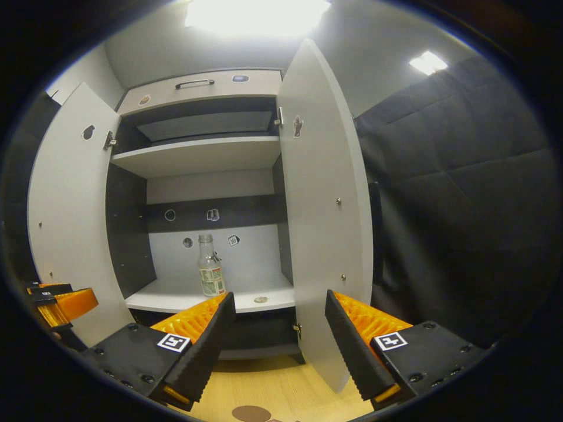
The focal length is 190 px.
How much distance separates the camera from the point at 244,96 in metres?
0.40

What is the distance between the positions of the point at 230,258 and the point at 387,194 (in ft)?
2.79

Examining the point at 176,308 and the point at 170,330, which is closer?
the point at 170,330

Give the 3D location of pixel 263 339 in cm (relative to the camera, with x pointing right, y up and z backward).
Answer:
(-5.5, -45.5, -45.6)

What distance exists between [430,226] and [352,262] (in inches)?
29.66

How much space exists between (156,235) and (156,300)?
28.8 centimetres

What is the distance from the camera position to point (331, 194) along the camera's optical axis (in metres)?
0.22

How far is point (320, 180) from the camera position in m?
0.24

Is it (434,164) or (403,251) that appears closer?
(434,164)

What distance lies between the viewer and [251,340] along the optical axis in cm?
45.0

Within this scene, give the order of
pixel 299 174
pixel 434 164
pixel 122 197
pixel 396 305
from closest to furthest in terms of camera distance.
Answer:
1. pixel 299 174
2. pixel 122 197
3. pixel 434 164
4. pixel 396 305

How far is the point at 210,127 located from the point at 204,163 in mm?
168

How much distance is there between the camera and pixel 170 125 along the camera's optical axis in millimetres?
479

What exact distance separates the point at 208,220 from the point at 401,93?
1.16 m

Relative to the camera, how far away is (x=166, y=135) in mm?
541

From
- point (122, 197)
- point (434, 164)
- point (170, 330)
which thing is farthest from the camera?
point (434, 164)

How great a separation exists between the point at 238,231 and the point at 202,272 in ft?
0.85

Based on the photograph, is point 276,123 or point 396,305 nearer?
point 276,123

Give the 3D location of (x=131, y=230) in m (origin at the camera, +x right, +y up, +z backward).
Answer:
(-0.473, -0.065, -0.449)

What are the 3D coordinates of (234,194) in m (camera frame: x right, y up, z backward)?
(-0.168, 0.068, -0.647)

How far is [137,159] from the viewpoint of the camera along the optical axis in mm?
379

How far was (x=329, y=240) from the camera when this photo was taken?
230mm

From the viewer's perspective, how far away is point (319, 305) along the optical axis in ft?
0.87
